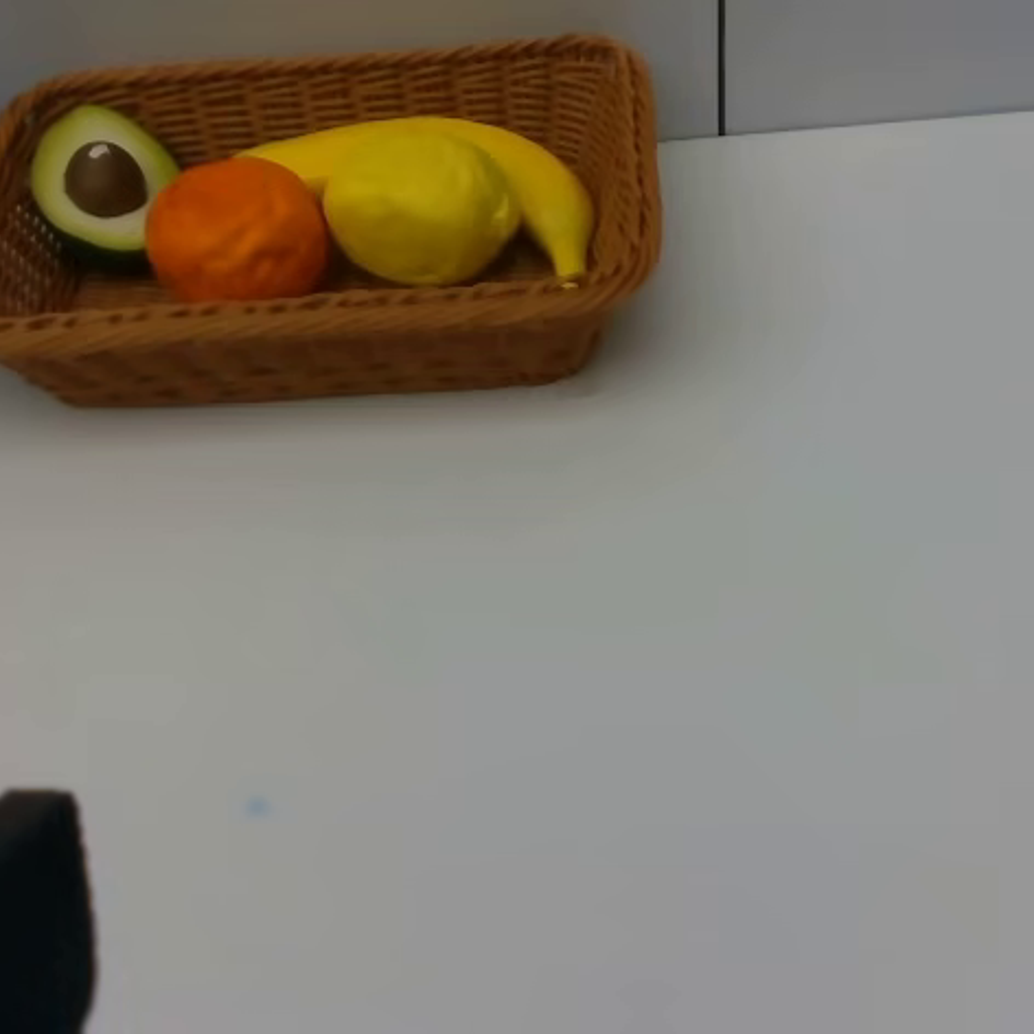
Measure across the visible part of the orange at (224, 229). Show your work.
True size ≈ 7.2 cm
Edges: (147, 232), (324, 226)
Size in the image = √((324 − 147)² + (232 − 226)²) = 177 px
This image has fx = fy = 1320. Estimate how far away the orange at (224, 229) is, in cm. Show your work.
Distance from the camera = focal length × true size / size in the image = 1320 × 7.2 / 177 = 53.7 cm
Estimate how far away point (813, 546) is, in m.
0.484
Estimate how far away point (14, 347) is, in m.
0.500
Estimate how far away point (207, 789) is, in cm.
43.7
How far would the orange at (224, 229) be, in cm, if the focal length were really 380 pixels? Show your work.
Distance from the camera = focal length × true size / size in the image = 380 × 7.2 / 177 = 15.5 cm
